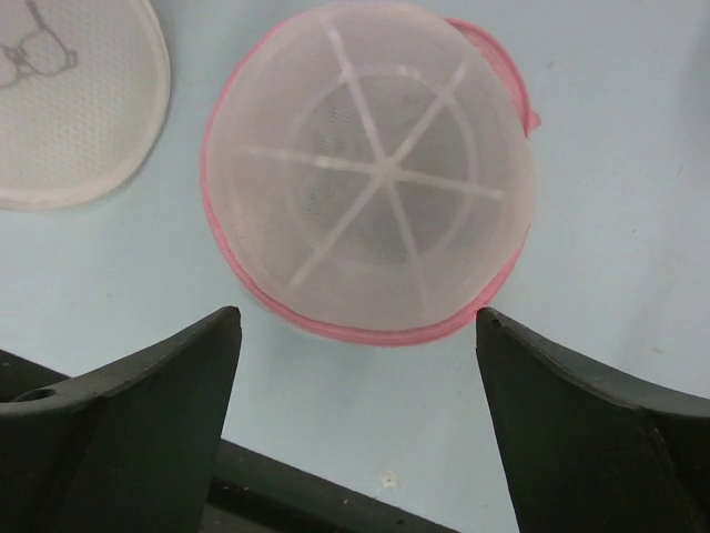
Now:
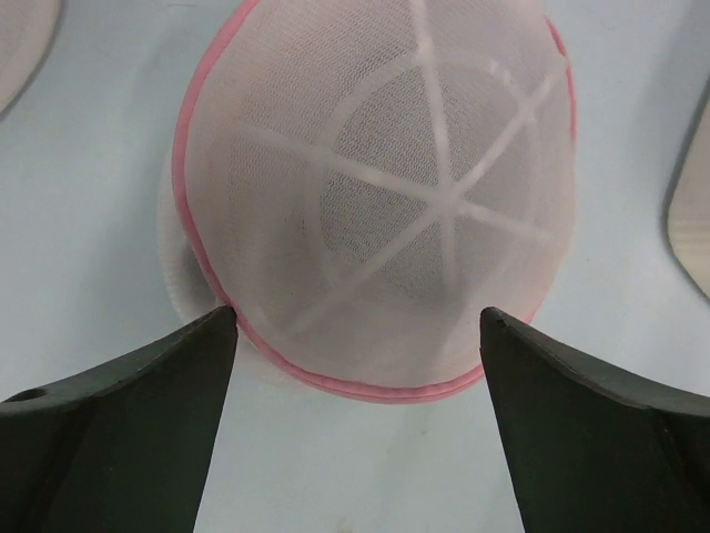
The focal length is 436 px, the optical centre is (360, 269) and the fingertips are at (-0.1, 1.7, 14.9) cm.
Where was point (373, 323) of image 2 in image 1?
[353, 276]
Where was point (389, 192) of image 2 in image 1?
[340, 172]
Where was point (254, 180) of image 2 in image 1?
[248, 180]
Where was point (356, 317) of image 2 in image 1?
[338, 270]
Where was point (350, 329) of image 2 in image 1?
[338, 281]
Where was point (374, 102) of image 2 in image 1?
[317, 112]
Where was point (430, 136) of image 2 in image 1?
[362, 127]
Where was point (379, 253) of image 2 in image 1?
[343, 217]
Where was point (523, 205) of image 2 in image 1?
[464, 169]
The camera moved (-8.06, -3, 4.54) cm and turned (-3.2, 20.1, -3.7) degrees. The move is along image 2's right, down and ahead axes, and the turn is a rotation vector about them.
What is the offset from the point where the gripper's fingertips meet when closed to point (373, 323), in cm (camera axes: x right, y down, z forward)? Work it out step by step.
Same point in image 1: (353, 276)
Lens distortion: small
Without the rotation = (353, 276) rotated by (3.2, -20.1, 3.7) degrees = (193, 245)
Parallax in x = 193 - 373 = -180 px
Pixels from centre = 193 - 360 = -167 px
Depth = (focal length · move right - pixels from centre · move ahead) / parallax = (436 · (-8.06) - (-167) · 4.54) / (-180) = (-3514.16 - (-758.18)) / (-180) = -2755.98 / (-180) = 15.3 cm
Right of the camera = (x - centre x) · depth / focal length = (373 - 360) · 15.3 / 436 = 0.5 cm
Down from the camera = (y - centre y) · depth / focal length = (323 - 269) · 15.3 / 436 = 1.9 cm
Offset = (right, down, depth) - fingertips = (0.5, 1.9, 15.3) - (-0.1, 1.7, 14.9) = (0.6, 0.2, 0.4) cm
Between the fingers? yes
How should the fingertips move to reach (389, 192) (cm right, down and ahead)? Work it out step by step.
Same point in image 1: (340, 172)
Lens distortion: small
Without the rotation = (340, 172) rotated by (3.2, -20.1, 3.7) degrees = (184, 130)
Parallax in x = 184 - 389 = -205 px
Pixels from centre = 184 - 360 = -176 px
Depth = (focal length · move right - pixels from centre · move ahead) / parallax = (436 · (-8.06) - (-176) · 4.54) / (-205) = (-3514.16 - (-799.04)) / (-205) = -2715.12 / (-205) = 13.2 cm
Right of the camera = (x - centre x) · depth / focal length = (389 - 360) · 13.2 / 436 = 0.9 cm
Down from the camera = (y - centre y) · depth / focal length = (192 - 269) · 13.2 / 436 = -2.3 cm
Offset = (right, down, depth) - fingertips = (0.9, -2.3, 13.2) - (-0.1, 1.7, 14.9) = (1.0, -4.0, -1.7) cm
Between the fingers? no
